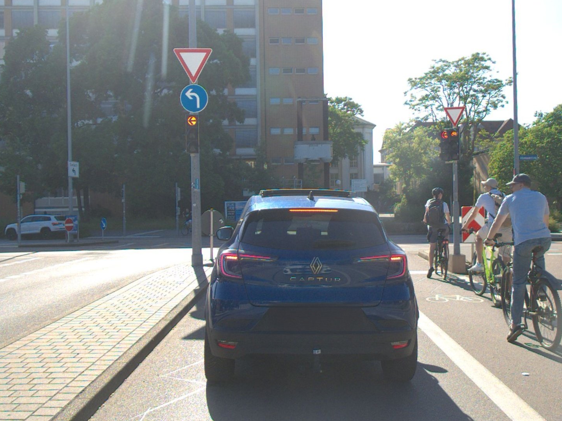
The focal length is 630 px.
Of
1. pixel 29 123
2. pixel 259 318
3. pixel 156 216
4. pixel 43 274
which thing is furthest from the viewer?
pixel 156 216

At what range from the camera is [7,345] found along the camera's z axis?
625 centimetres

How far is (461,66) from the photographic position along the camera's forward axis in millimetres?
64512

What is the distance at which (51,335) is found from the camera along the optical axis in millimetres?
6752

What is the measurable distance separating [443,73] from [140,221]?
3636 centimetres

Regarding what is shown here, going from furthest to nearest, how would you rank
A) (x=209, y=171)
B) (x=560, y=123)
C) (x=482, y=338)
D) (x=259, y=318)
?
(x=209, y=171) → (x=560, y=123) → (x=482, y=338) → (x=259, y=318)

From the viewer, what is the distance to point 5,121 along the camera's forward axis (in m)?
51.5

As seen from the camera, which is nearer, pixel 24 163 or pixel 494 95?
pixel 24 163

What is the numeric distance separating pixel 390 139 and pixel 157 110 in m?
37.1

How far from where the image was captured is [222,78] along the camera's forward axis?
178 feet

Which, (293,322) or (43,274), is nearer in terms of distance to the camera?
(293,322)

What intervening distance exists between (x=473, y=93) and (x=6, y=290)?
193ft

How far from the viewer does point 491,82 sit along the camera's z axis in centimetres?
6370

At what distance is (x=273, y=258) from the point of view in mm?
4869

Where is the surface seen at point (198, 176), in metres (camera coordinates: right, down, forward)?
(-7.27, -2.83, 55.93)

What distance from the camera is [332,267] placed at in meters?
4.86

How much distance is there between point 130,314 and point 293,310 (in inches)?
145

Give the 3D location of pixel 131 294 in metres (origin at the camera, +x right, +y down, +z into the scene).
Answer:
(-2.23, 1.20, 9.53)

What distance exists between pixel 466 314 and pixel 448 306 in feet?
2.20

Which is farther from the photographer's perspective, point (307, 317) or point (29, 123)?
point (29, 123)

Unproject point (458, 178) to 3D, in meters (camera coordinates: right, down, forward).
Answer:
(10.93, -1.88, 38.43)

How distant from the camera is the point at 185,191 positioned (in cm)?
5377

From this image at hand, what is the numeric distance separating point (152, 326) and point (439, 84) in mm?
65395
